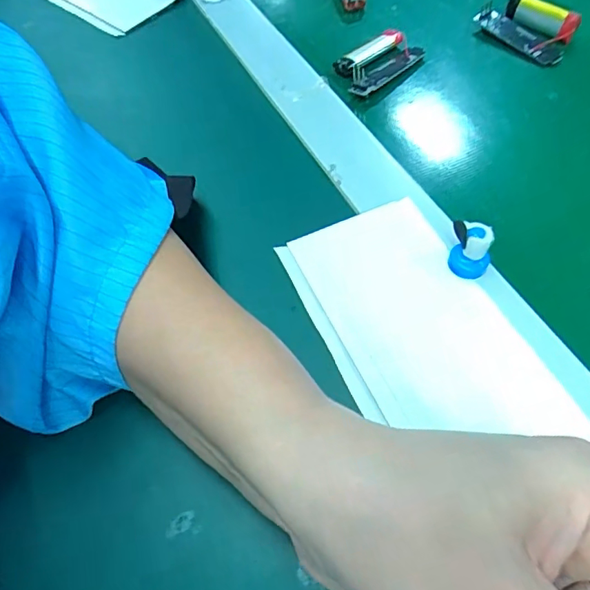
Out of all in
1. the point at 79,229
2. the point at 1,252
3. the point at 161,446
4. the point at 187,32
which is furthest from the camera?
the point at 187,32

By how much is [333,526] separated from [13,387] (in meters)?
0.144

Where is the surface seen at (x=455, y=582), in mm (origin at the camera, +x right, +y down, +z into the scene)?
(36, 64, 112)

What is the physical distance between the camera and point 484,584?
4.35 inches

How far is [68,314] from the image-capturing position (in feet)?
0.596

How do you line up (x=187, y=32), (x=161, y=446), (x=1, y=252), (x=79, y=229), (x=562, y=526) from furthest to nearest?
1. (x=187, y=32)
2. (x=161, y=446)
3. (x=79, y=229)
4. (x=1, y=252)
5. (x=562, y=526)

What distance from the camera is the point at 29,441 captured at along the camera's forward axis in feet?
0.740

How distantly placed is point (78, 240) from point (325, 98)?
21.1 centimetres

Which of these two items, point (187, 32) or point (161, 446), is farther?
point (187, 32)

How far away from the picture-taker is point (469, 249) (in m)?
0.236

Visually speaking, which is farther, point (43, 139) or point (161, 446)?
point (161, 446)

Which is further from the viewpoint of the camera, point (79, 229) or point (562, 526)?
point (79, 229)

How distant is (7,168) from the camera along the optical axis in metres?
0.161

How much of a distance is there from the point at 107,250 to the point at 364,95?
0.231 m

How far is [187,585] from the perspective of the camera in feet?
0.622

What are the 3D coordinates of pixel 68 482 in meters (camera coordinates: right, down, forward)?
(-0.098, 0.081, 0.218)

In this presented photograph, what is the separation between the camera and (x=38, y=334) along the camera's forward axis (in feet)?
0.600

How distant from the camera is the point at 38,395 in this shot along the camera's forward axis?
20.0cm

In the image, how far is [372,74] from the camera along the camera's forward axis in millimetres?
351

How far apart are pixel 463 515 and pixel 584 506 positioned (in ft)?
0.099

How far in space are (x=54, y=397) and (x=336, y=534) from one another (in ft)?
0.494

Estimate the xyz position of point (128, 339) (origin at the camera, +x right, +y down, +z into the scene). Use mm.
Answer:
(-58, 15, 176)

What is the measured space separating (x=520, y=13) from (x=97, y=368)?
37.9 cm
